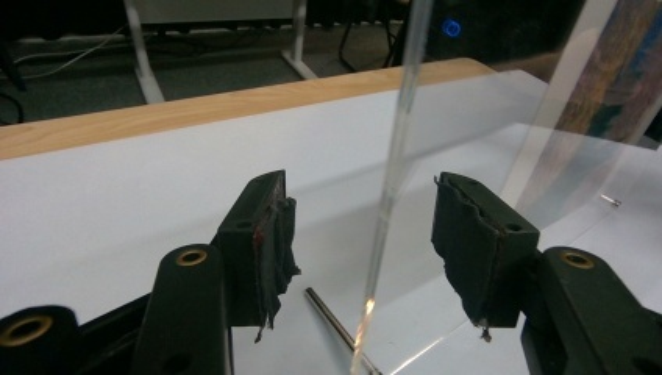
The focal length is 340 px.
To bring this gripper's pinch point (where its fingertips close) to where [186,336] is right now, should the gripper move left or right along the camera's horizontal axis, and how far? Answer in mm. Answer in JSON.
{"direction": "left", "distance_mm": 32}

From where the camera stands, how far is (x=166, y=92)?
1.485 metres

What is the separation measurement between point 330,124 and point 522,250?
1.024 feet

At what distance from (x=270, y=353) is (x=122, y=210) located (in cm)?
15.0

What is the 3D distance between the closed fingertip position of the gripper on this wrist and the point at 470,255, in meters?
0.041

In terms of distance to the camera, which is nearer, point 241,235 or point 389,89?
point 241,235

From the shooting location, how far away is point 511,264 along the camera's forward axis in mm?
71

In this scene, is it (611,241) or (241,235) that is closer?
(241,235)

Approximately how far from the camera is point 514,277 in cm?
7.2

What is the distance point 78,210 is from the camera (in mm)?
238

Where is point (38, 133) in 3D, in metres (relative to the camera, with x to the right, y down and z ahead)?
(-0.270, -0.049, 0.311)

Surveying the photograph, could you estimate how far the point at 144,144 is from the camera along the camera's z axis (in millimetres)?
298

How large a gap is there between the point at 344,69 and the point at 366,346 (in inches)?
71.87

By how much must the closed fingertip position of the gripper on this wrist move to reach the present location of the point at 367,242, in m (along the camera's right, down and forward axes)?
(0.019, 0.036, 0.148)

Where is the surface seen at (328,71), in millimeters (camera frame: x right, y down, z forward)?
(-4, -626, 1826)

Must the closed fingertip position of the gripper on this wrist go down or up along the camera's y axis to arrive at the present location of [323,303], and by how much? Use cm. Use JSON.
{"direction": "down", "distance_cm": 6.8}

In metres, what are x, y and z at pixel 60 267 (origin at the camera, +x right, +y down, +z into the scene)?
(-0.165, 0.050, 0.205)

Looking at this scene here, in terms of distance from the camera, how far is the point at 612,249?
0.301 meters

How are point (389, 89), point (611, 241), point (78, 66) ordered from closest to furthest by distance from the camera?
point (611, 241) → point (389, 89) → point (78, 66)

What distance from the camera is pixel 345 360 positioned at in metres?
0.194

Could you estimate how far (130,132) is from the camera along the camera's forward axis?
335 mm

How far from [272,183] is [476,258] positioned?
2.20 inches

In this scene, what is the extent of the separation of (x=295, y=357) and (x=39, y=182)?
0.229m

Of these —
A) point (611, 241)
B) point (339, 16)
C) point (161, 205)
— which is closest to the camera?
point (161, 205)

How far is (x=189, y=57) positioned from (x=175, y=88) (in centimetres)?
33.2

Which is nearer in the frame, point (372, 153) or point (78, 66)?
point (372, 153)

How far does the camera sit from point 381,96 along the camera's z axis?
1.429 feet
